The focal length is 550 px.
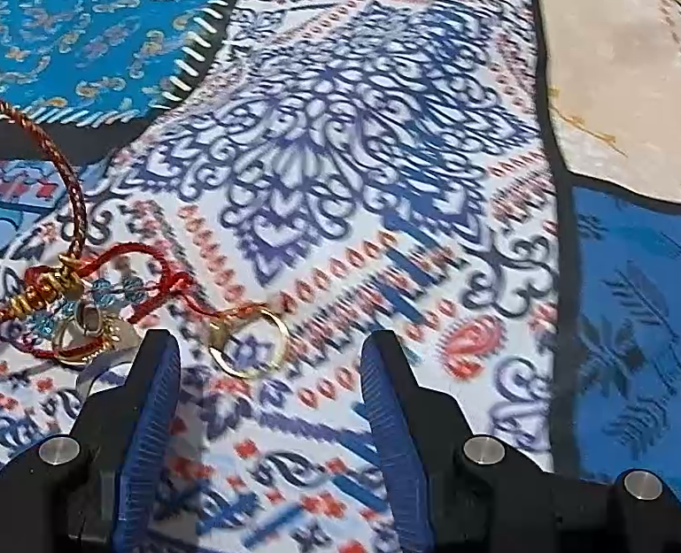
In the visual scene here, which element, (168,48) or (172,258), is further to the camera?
(168,48)

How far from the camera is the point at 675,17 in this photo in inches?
9.15

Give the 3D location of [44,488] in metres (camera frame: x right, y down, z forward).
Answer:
(-0.041, 0.032, 0.066)

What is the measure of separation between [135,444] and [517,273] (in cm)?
10.0

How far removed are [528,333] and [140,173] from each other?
12.0 cm

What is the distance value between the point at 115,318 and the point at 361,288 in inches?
2.58

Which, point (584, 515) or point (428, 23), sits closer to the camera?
point (584, 515)

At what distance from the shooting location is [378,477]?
108 millimetres

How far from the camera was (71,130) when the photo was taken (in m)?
0.238

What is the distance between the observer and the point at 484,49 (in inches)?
7.30

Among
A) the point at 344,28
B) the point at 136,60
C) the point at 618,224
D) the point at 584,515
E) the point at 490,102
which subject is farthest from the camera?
the point at 136,60

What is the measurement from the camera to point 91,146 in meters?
0.229

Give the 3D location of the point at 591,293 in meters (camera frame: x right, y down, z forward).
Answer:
(0.066, 0.006, 0.132)

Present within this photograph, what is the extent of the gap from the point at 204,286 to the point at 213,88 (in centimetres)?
12.6

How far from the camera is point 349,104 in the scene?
0.531 feet

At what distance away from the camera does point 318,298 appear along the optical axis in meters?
0.136

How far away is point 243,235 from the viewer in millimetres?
145
